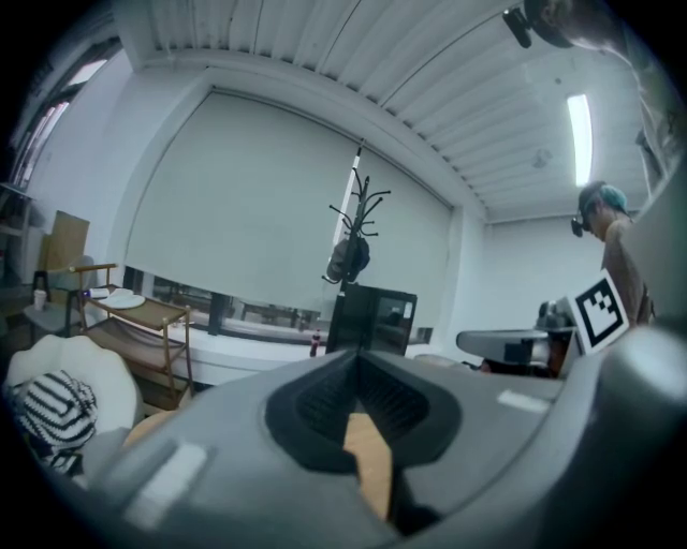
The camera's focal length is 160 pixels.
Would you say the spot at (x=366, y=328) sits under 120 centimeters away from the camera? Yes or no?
Yes.
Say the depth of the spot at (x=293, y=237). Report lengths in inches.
Approximately 48.8 inches.
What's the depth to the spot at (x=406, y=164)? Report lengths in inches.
Approximately 67.6 inches.
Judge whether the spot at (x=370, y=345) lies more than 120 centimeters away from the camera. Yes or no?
No.
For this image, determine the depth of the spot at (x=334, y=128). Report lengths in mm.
Approximately 1322 millimeters.
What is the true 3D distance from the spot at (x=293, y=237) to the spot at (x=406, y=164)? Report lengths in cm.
Approximately 161.8 centimeters.
